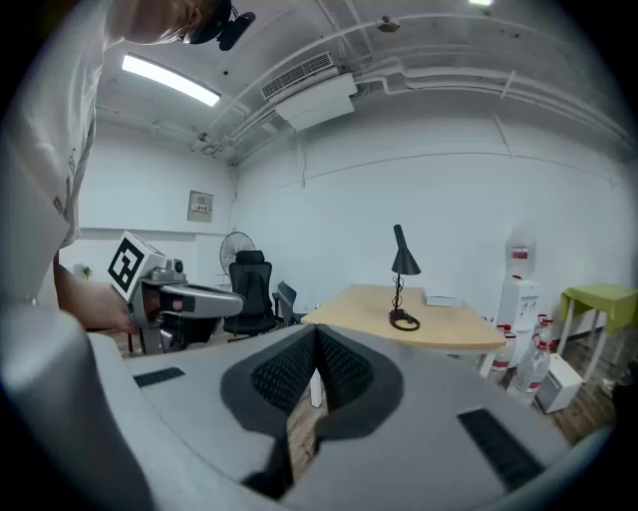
If I drew a straight line from the point at [374, 248] to the point at [272, 144], how long would it be in feet? Leave out the unit. 8.4
depth check: the point at [272, 144] beyond the point at [374, 248]? Reply YES or NO. YES.
Does the camera see the point at [216, 262] from a shorter distance than the point at [249, 314]? Reply YES or NO. NO.
So is the point at [410, 236] further from the camera than 6 feet, would you say? Reply YES or NO. NO.
What is the depth value of the point at [221, 139] in feet? Leave out the unit. 6.7
What's the length of the vector from the point at [410, 236] to the point at [216, 262] in feet? Leave out the unit. 10.5
